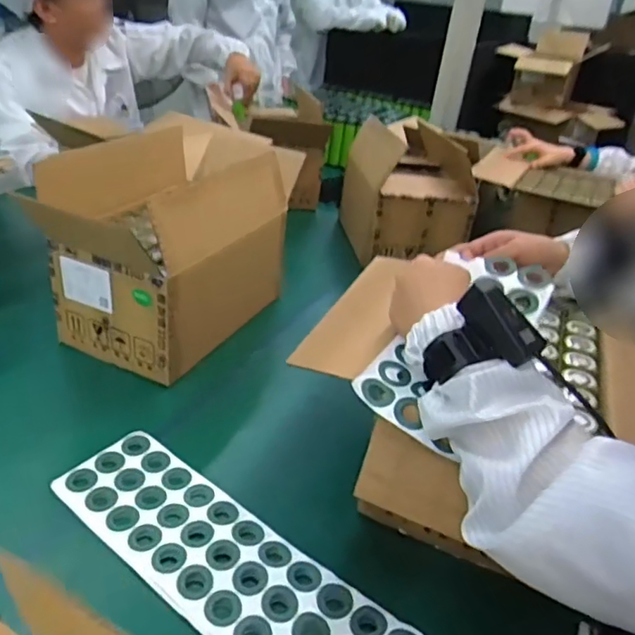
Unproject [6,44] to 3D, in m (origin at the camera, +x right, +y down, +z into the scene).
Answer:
(-0.743, -0.653, 1.295)

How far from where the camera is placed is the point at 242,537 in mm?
541

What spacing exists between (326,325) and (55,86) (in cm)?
113.8

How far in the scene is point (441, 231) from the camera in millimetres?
1034

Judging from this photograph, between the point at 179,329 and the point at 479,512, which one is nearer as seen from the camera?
the point at 479,512

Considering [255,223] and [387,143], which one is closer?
[255,223]

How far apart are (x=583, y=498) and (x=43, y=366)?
0.685 meters

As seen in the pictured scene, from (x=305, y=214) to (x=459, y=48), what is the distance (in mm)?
765

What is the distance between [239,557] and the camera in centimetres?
52.1

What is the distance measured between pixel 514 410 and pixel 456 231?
675 millimetres

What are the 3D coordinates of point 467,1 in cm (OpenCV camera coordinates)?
(41.9, -88.4, 156.0)

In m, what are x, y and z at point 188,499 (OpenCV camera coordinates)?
(-0.130, 0.183, 0.573)

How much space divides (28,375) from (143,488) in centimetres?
29.5

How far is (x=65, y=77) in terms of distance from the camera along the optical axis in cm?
134.6

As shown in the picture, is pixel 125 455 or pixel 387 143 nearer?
pixel 125 455

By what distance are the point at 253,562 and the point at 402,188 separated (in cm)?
68.3

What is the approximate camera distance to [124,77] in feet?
4.905

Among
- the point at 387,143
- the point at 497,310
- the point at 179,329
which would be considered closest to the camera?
the point at 497,310

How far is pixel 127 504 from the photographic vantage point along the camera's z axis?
56.3 centimetres

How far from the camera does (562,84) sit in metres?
1.910

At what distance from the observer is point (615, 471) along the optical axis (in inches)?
14.94

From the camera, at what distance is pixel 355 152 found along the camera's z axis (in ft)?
3.743

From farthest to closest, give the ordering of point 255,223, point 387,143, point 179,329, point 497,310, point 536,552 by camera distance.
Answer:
point 387,143 → point 255,223 → point 179,329 → point 497,310 → point 536,552
